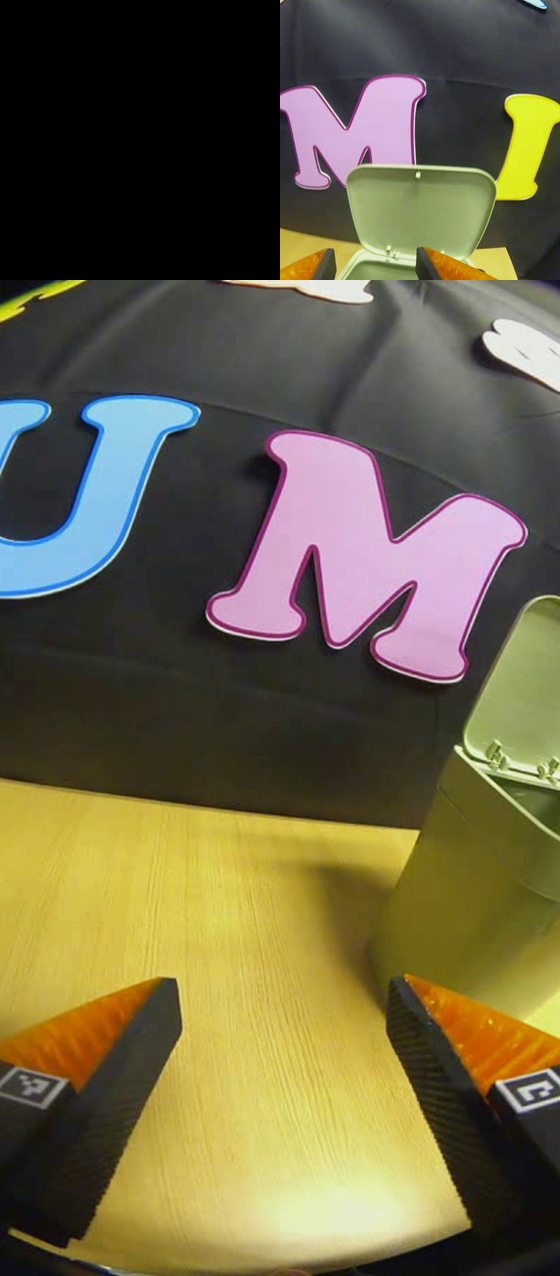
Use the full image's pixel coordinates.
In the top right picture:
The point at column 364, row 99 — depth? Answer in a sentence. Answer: The distance between the camera and the point at column 364, row 99 comes out to 15.1 inches.
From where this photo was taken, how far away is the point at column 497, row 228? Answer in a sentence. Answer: The camera is separated from the point at column 497, row 228 by 20.7 inches.
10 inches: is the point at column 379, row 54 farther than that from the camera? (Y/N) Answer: Y.
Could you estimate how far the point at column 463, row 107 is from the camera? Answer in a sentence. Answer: The z-distance from the camera to the point at column 463, row 107 is 15.4 inches.
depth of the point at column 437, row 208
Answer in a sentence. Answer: The point at column 437, row 208 has a depth from the camera of 8.8 inches.
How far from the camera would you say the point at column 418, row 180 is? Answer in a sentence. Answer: The range from the camera to the point at column 418, row 180 is 8.3 inches.
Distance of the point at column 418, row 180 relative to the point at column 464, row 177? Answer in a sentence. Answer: The segment joining the point at column 464, row 177 and the point at column 418, row 180 has a length of 2.0 inches.
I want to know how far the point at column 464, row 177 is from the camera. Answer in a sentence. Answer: Seen from the camera, the point at column 464, row 177 lies at a depth of 8.0 inches.
